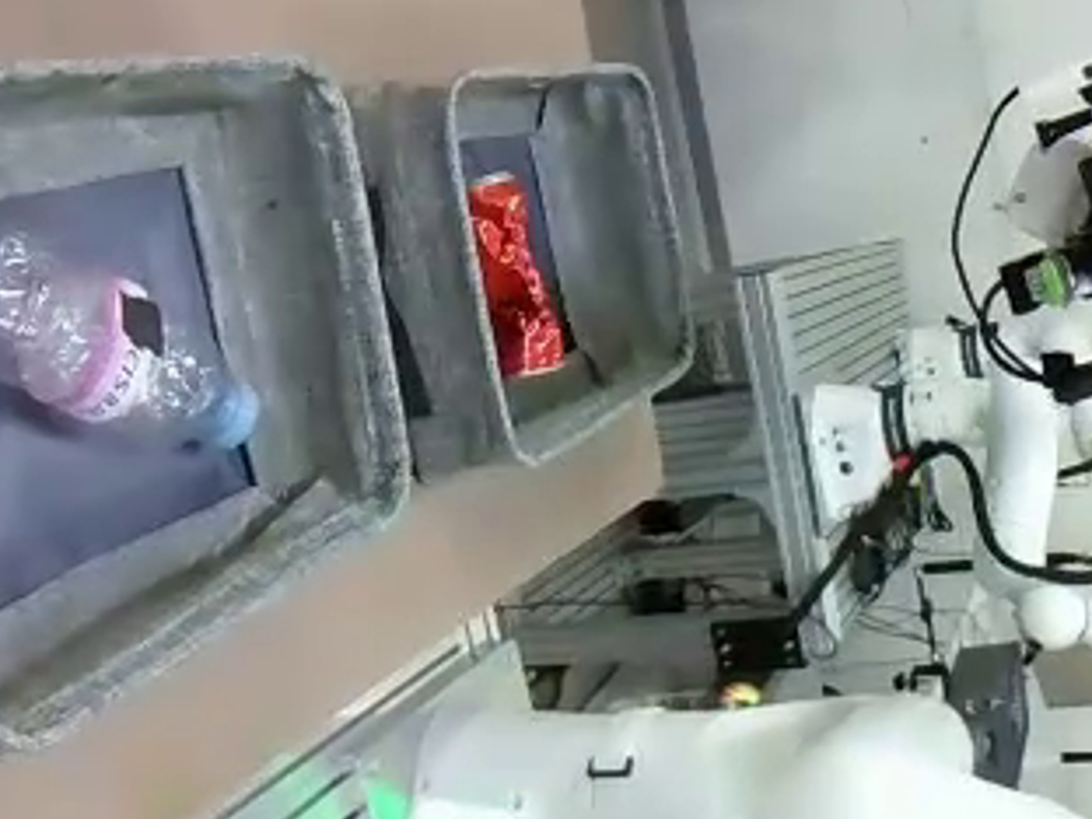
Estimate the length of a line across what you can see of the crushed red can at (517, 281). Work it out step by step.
Actual size ≈ 12.2 cm
Edge pixels: (495, 177), (536, 372)
Size in pixels = √((536 - 495)² + (372 - 177)²) = 199 px
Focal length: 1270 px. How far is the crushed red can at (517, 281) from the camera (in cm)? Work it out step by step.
Depth = focal length × actual size / size in pixels = 1270 × 12.2 / 199 = 77.9 cm
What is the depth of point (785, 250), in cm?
360.4
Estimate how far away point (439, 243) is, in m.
0.637
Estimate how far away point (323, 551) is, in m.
0.532
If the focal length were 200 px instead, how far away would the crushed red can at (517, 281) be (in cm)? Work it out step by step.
Depth = focal length × actual size / size in pixels = 200 × 12.2 / 199 = 12.3 cm
